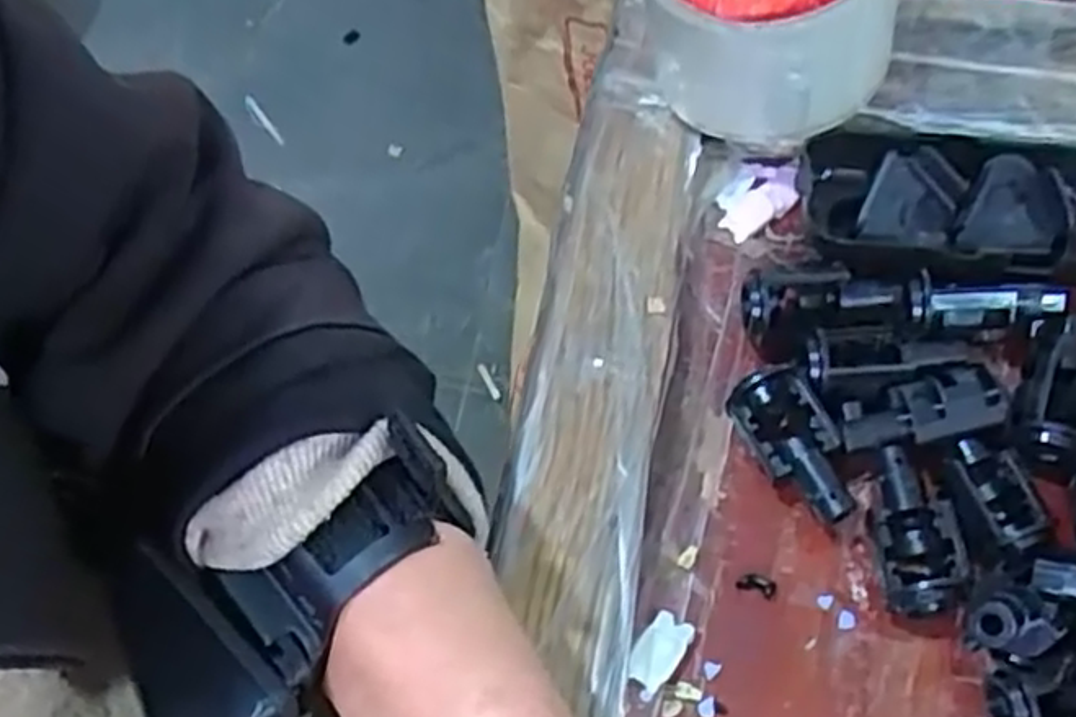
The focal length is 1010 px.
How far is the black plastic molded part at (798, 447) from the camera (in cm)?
32.4
